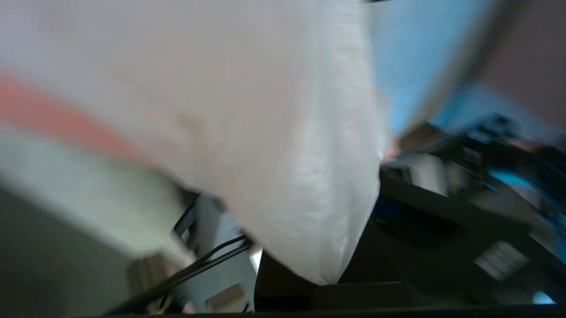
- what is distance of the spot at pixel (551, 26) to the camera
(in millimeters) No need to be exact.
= 944
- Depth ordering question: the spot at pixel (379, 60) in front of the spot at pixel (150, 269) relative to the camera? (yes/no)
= yes
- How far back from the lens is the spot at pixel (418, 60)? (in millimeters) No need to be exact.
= 968
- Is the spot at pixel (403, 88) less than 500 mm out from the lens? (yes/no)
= no
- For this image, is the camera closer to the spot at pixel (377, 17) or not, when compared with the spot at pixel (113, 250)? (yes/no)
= yes
